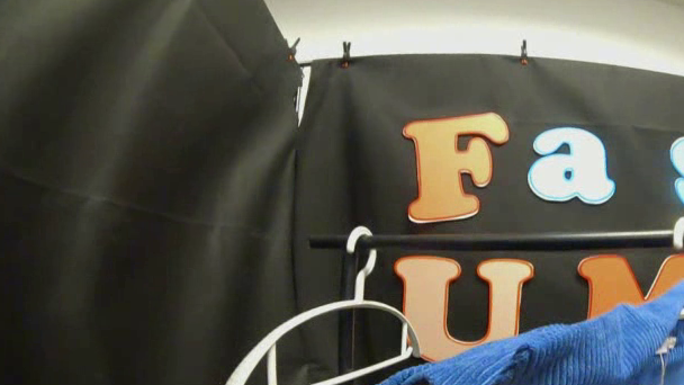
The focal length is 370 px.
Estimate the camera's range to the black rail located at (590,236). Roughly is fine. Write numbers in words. Two hundred fifty millimetres
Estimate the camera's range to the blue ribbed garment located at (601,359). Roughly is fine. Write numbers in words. One hundred eight millimetres
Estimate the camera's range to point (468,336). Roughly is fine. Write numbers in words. Seven hundred thirty millimetres
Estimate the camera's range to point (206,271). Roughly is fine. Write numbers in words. Six hundred fifty millimetres
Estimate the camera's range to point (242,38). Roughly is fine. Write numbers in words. Seven hundred twelve millimetres
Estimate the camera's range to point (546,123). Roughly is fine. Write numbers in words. Eight hundred nine millimetres
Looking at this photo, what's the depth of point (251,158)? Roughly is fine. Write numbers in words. Eight hundred sixty-one millimetres
